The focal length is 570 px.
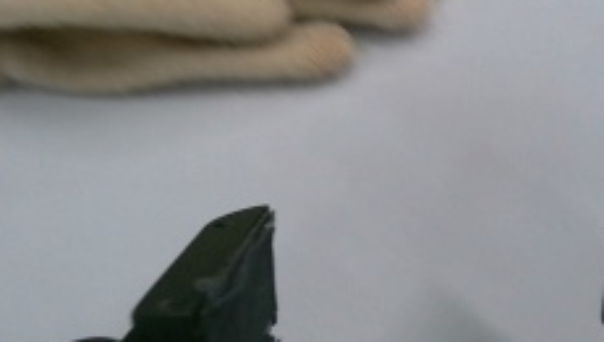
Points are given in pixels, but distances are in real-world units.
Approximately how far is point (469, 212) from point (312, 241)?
44 mm

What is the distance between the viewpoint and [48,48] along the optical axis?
192 millimetres

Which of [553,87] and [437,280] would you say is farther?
[553,87]

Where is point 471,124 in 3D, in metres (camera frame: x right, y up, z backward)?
(0.053, 0.015, -0.172)

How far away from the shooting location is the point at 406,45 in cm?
19.8

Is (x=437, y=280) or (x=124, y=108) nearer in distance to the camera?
(x=437, y=280)

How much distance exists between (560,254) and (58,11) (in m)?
0.15

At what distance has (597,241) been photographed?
0.466ft

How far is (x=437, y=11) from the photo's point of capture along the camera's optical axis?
20.7 centimetres

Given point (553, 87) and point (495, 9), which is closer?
point (553, 87)

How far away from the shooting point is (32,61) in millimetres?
193

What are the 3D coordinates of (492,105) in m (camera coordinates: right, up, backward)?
(0.061, 0.021, -0.176)

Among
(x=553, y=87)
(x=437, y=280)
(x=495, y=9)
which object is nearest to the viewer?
(x=437, y=280)

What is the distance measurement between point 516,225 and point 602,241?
0.92 inches

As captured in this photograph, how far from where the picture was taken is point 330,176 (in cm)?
16.9

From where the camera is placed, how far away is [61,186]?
183 mm

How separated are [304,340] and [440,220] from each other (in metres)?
0.05

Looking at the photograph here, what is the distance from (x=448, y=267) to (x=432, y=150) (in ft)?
0.13

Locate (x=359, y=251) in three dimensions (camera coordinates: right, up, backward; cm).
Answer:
(1.6, -2.2, -15.3)

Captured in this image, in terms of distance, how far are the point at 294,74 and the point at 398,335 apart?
0.09 meters

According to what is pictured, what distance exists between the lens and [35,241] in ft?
0.56

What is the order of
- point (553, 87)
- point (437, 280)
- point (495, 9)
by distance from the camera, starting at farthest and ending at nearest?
point (495, 9) → point (553, 87) → point (437, 280)

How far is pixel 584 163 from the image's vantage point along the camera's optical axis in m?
0.16
